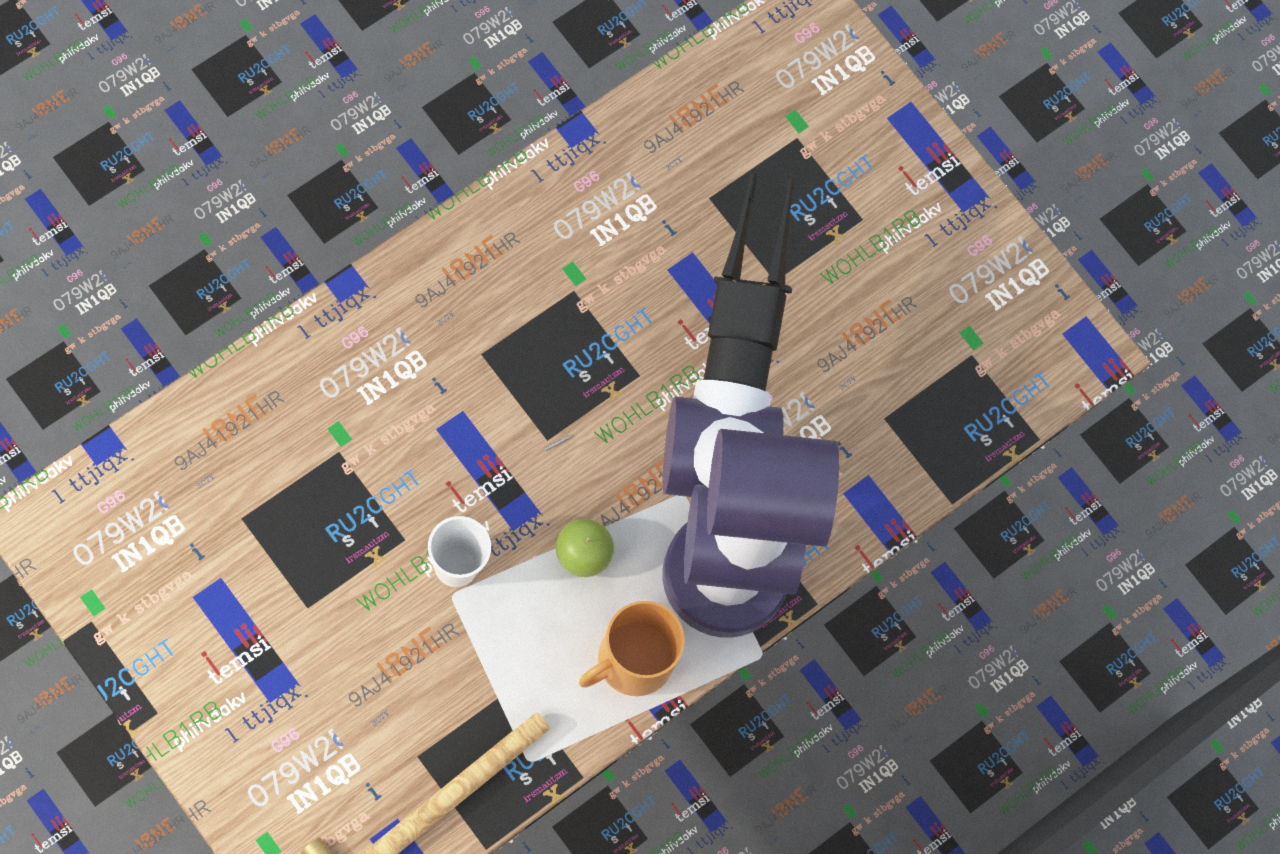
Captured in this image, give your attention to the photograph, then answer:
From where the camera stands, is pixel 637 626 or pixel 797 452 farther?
pixel 637 626

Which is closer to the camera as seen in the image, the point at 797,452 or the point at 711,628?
the point at 797,452

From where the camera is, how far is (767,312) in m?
3.123

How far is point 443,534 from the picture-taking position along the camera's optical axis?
124.27 inches

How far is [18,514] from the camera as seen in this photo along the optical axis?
317.1 centimetres

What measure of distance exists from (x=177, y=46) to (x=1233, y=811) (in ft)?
6.131

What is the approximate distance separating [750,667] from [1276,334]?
0.944 meters

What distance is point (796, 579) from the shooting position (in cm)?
303.6

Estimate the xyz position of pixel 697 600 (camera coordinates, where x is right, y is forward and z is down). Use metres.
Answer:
(0.064, 3.186, 0.194)

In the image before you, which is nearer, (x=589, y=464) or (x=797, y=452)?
(x=797, y=452)

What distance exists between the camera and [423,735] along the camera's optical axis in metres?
3.147

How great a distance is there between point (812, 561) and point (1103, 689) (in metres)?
0.919

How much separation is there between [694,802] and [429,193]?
37.80 inches

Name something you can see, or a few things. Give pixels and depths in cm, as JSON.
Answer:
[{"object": "cup", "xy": [458, 550], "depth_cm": 320.7}]

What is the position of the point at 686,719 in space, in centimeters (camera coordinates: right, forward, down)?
(6.4, 394.3, 40.5)

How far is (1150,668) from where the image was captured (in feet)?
13.232

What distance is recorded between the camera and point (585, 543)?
3165 millimetres

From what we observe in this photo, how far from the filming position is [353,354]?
3.265m
